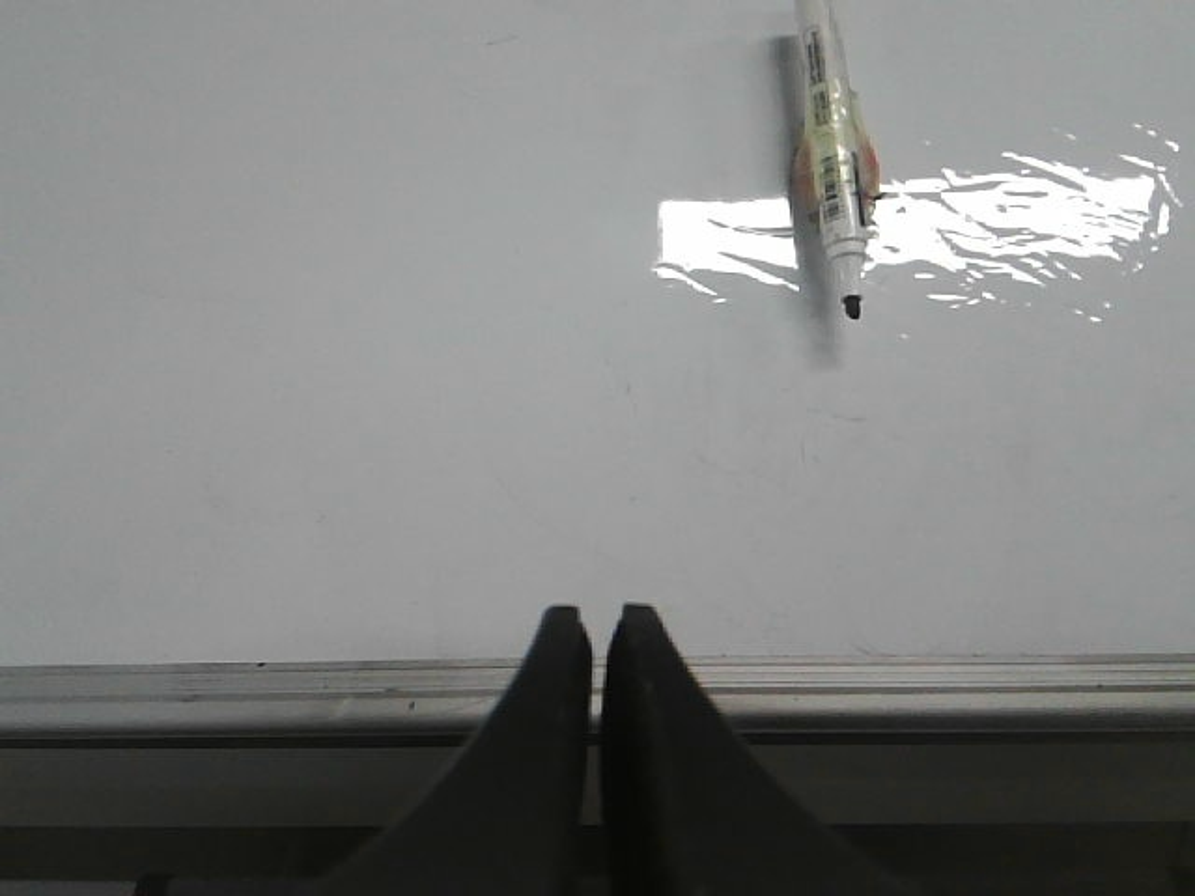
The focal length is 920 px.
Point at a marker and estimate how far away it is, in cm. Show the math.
Location: (835, 176)
Opposite edges: (796, 159), (876, 159)
Apparent span = 876 − 796 = 80 px
Physical span ≈ 2.8 cm
Distance = focal length × physical span ÷ apparent span = 920 × 2.8 ÷ 80 = 32.2 cm
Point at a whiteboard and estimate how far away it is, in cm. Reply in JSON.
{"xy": [421, 331], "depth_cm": 32.5}
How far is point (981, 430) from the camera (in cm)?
31.1
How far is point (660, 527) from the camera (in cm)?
30.3
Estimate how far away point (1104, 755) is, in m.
0.289
